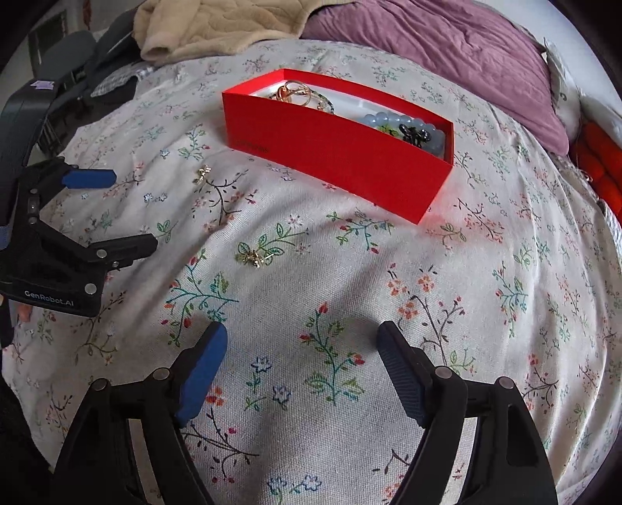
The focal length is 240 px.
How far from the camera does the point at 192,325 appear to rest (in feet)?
0.38

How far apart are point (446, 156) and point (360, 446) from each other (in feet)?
0.58

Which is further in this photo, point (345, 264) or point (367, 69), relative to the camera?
point (367, 69)

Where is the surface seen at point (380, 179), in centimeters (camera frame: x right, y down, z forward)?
(5.2, -5.7, 15.1)

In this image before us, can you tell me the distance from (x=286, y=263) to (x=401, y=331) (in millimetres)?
75

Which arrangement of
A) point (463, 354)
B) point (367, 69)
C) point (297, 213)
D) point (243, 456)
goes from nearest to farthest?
point (243, 456) < point (463, 354) < point (297, 213) < point (367, 69)

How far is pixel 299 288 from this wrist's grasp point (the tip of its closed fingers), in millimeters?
23

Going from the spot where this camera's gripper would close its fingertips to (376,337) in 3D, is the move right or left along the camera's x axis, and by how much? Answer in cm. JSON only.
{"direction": "right", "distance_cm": 3.6}

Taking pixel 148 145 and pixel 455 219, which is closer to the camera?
pixel 455 219

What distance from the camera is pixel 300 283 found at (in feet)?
0.43

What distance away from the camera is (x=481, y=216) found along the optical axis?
0.562 ft

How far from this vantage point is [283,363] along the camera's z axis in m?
0.11

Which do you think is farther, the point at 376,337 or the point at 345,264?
the point at 345,264

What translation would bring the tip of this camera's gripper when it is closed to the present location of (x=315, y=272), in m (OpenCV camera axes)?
(0.006, -0.031, 0.006)

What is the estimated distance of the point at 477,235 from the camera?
0.503 feet

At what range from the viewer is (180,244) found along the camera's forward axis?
0.14 meters

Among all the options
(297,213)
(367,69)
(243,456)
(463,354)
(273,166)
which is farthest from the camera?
(367,69)

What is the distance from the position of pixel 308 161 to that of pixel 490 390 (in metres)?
0.18

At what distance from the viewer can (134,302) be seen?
0.382 feet

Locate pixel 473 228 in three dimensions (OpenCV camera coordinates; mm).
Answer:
(141, -28, 162)

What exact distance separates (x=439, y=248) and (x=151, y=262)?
191 mm

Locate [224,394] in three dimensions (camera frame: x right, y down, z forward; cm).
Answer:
(-3.8, 6.4, 9.9)

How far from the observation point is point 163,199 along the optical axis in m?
0.16

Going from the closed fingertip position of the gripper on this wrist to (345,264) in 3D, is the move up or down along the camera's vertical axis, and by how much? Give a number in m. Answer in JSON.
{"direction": "up", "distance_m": 0.035}

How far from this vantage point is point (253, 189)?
0.16 meters

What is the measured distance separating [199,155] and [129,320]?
0.15 meters
